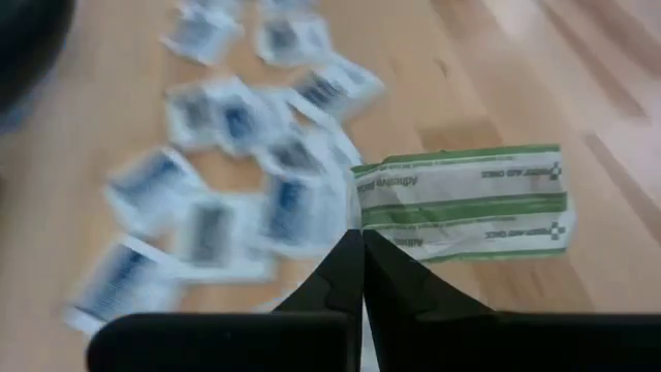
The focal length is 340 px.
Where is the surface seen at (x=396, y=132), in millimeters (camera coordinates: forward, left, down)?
(204, -39, -34)

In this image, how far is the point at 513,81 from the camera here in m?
0.215

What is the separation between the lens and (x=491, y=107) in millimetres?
206

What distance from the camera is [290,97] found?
226 millimetres

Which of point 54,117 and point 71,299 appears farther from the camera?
point 54,117

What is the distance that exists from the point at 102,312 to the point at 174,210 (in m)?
0.061

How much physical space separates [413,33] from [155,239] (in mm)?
223

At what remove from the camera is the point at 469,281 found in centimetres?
15.7

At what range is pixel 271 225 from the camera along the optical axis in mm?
180

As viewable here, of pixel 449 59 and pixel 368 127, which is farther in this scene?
pixel 449 59

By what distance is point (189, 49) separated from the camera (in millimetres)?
265

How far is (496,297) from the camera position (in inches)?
6.00

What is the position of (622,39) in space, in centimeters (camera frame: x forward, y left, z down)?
(22.4, -19.5, -10.1)

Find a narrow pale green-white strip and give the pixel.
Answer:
(466, 202)

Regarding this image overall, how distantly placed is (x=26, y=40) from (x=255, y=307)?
29.2cm

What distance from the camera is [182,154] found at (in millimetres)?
212

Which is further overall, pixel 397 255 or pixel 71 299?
pixel 71 299

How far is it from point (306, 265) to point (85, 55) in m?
0.268
